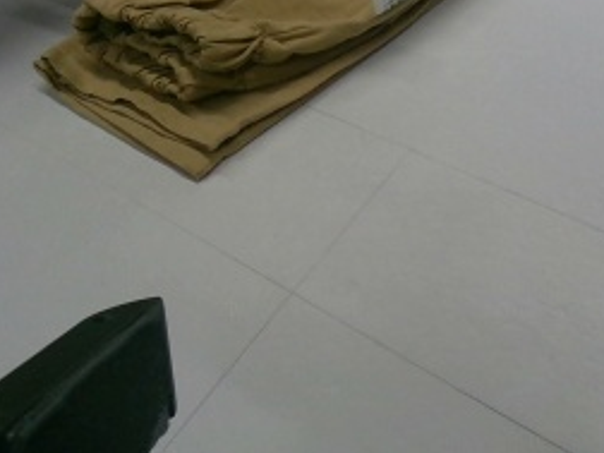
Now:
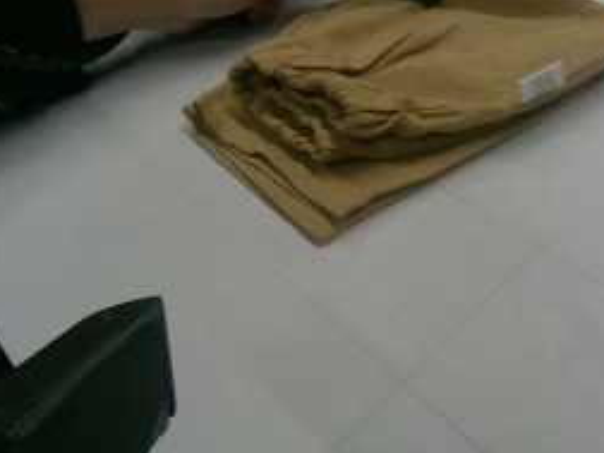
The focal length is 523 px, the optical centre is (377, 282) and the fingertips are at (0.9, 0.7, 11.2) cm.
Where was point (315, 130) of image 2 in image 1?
[175, 69]
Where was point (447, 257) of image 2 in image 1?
[324, 172]
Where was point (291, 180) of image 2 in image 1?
[159, 121]
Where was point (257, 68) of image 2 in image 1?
[101, 14]
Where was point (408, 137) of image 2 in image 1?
[271, 64]
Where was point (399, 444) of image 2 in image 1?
[295, 348]
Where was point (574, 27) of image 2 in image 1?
out of view
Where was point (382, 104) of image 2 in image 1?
[237, 32]
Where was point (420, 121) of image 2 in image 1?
[279, 44]
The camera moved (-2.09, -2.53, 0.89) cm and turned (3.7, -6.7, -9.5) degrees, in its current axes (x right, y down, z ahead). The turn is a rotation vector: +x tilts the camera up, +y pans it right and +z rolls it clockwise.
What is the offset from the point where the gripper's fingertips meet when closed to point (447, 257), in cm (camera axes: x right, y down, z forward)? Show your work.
In image 1: (324, 172)
Lens distortion: small
Without the rotation = (324, 172) rotated by (-3.7, 6.7, 9.5) degrees = (401, 205)
Parallax in y = 205 - 257 = -52 px
Pixels from centre = 205 - 282 = -77 px
Depth = (focal length * move down - pixels from centre * move ahead) / parallax = (523 * (-2.53) - (-77) * 0.89) / (-52) = (-1323.19 - (-68.53)) / (-52) = -1254.66 / (-52) = 24.1 cm
Right of the camera = (x - centre x) * depth / focal length = (447 - 377) * 24.1 / 523 = 3.2 cm
Down from the camera = (y - centre y) * depth / focal length = (257 - 282) * 24.1 / 523 = -1.2 cm
From the fingertips = (right, down, depth) - fingertips = (3.2, -1.2, 24.1) - (0.9, 0.7, 11.2) = (2.3, -1.9, 12.9) cm
Would the fingertips close on that exact spot? no
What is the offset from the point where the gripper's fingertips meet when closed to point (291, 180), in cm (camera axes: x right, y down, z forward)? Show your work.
In image 1: (159, 121)
Lens distortion: small
Without the rotation = (159, 121) rotated by (-3.7, 6.7, 9.5) degrees = (256, 136)
Parallax in y = 136 - 180 = -44 px
Pixels from centre = 136 - 282 = -146 px
Depth = (focal length * move down - pixels from centre * move ahead) / parallax = (523 * (-2.53) - (-146) * 0.89) / (-44) = (-1323.19 - (-129.94)) / (-44) = -1193.25 / (-44) = 27.1 cm
Right of the camera = (x - centre x) * depth / focal length = (291 - 377) * 27.1 / 523 = -4.5 cm
Down from the camera = (y - centre y) * depth / focal length = (180 - 282) * 27.1 / 523 = -5.3 cm
From the fingertips = (right, down, depth) - fingertips = (-4.5, -5.3, 27.1) - (0.9, 0.7, 11.2) = (-5.4, -6.0, 15.9) cm
Would the fingertips close on that exact spot? no
